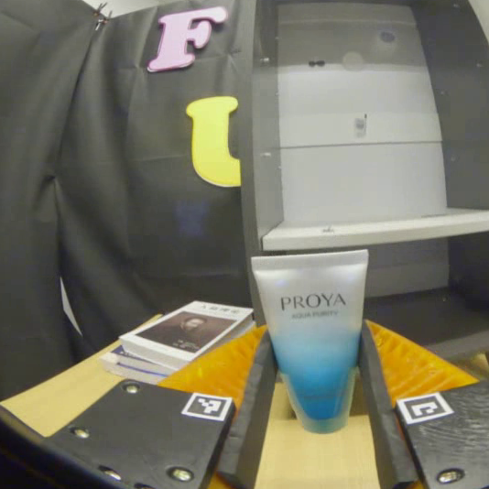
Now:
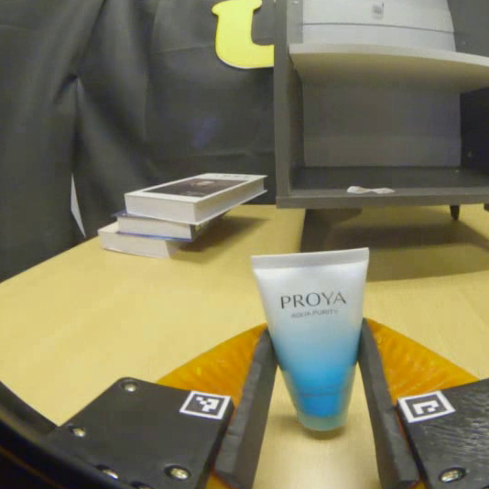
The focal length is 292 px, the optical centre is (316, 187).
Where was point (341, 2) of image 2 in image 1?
[319, 116]
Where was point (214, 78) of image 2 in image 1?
[193, 194]
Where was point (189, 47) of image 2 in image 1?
[164, 156]
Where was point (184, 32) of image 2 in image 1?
[159, 137]
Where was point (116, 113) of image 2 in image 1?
[97, 221]
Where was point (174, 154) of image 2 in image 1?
[159, 268]
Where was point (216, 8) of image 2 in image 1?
[190, 109]
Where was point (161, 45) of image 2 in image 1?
[137, 150]
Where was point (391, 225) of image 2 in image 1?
hidden
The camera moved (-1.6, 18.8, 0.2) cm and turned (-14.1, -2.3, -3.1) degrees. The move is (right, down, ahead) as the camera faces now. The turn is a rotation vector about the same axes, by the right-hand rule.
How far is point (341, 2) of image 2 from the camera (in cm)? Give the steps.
In image 1: (319, 116)
Lens distortion: too large to triangulate
Estimated depth ≈ 59.7 cm
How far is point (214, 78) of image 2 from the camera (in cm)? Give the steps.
In image 1: (193, 194)
Lens distortion: too large to triangulate
Estimated depth ≈ 84.4 cm
